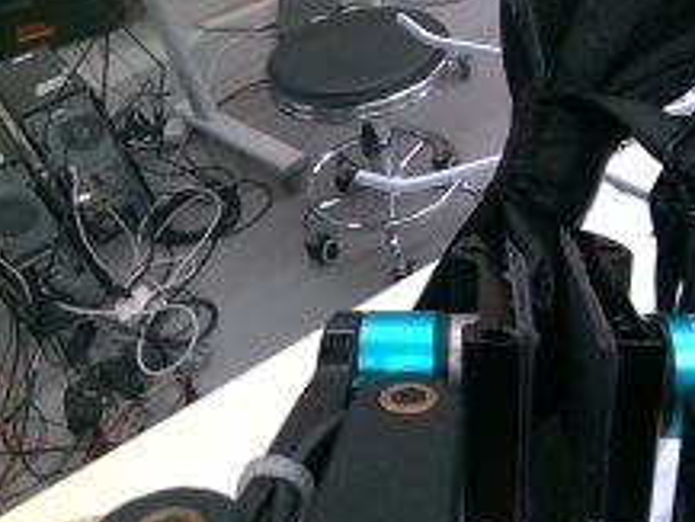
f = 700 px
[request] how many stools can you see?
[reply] Just one.
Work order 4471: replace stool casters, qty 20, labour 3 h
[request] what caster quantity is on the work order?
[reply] The work order lists 20 casters.
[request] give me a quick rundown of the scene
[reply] A black gripper with bright blue parts is in the foreground over a pale tabletop, with black fabric at its jaws. Behind it, a round stool on casters stands on a grey floor. On the left are computer towers and a messy tangle of cables.
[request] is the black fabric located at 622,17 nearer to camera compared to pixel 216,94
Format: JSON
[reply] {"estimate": true}
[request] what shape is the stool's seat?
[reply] Round, like a disc.
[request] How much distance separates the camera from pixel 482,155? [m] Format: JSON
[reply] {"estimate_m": 1.60}
